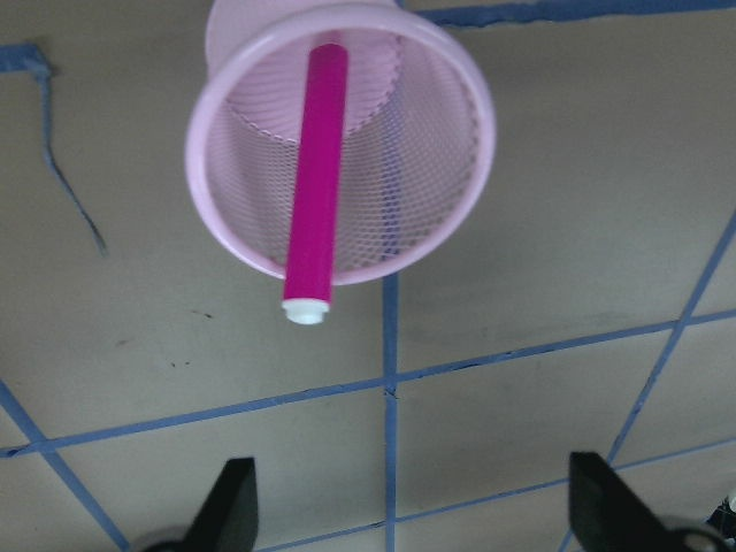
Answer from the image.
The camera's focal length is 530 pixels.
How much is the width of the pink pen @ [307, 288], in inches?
around 0.6 in

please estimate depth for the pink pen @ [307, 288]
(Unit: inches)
around 6.5 in

